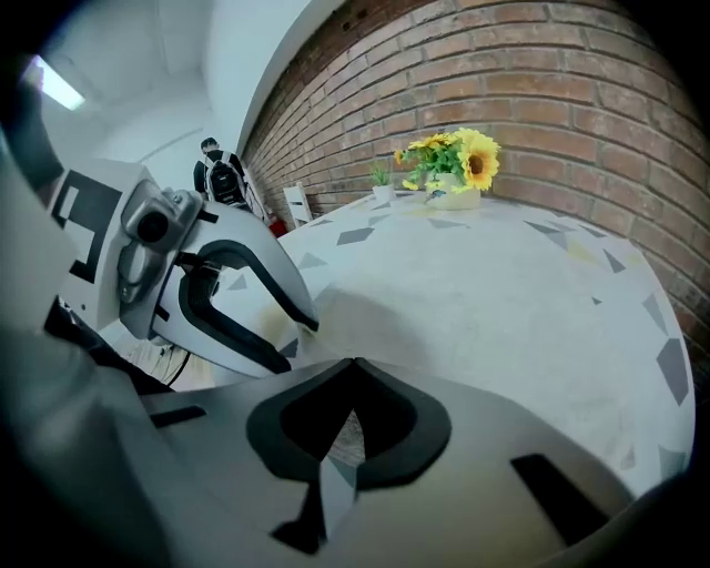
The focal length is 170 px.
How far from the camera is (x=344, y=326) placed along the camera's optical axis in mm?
156

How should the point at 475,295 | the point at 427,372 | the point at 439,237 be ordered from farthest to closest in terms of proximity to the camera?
1. the point at 439,237
2. the point at 475,295
3. the point at 427,372

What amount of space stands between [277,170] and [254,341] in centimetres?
147.2

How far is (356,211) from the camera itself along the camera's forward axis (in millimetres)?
452

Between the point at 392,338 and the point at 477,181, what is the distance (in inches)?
11.78

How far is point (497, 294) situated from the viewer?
0.14 metres

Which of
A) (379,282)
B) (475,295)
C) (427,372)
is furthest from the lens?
(379,282)

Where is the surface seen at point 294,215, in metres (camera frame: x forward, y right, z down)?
(1.193, -0.480, -0.491)

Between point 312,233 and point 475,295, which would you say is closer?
point 475,295

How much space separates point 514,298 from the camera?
0.13 m

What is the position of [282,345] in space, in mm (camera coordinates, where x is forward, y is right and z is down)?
(153, -75, 65)

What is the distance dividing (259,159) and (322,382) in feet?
6.40

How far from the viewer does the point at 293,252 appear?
33.2 cm

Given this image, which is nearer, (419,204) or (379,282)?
(379,282)

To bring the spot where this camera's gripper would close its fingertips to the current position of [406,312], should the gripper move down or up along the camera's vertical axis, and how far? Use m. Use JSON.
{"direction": "up", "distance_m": 0.023}

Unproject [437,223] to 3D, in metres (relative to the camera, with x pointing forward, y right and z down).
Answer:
(0.283, 0.147, -0.104)

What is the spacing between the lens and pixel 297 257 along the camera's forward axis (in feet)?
1.00

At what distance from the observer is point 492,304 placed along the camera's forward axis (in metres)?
0.13

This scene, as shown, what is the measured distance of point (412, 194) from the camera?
47.0 cm

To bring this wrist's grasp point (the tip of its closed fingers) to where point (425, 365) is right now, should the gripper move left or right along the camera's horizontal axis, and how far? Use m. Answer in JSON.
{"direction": "right", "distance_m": 0.056}

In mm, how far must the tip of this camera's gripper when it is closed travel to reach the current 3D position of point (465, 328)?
98

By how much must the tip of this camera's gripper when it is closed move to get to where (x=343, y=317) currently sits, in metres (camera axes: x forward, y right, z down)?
(0.059, -0.007, -0.015)

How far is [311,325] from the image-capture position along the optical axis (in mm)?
112

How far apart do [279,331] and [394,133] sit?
1.903 feet

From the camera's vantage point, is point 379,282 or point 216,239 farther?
point 379,282

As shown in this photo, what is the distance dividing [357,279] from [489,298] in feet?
0.48

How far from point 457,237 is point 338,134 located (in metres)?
0.64
